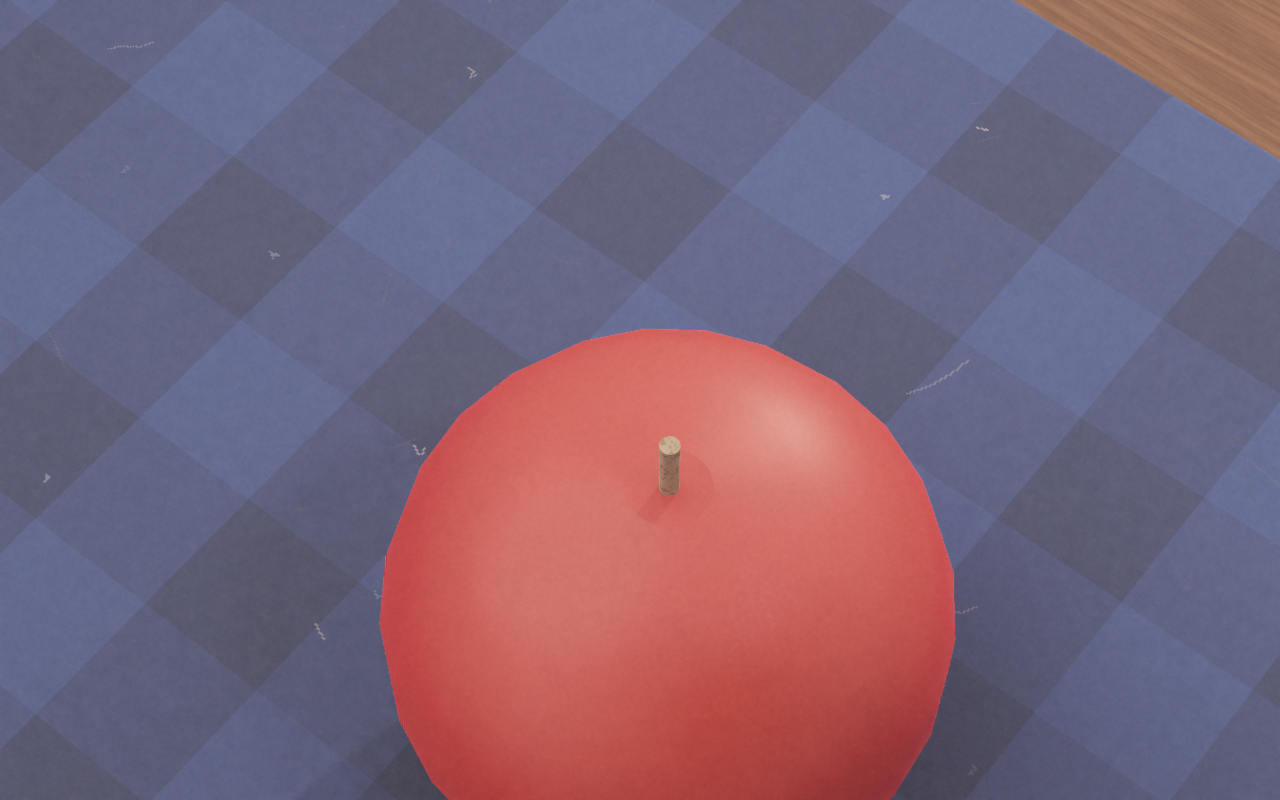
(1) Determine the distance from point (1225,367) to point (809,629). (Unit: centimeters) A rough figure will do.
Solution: 12 cm
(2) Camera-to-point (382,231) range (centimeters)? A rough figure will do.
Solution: 43 cm
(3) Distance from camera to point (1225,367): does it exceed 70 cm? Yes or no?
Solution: No
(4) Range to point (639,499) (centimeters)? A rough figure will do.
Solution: 33 cm
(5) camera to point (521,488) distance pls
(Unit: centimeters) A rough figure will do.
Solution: 33 cm
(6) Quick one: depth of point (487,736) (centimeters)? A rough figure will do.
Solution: 33 cm
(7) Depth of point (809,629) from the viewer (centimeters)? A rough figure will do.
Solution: 33 cm
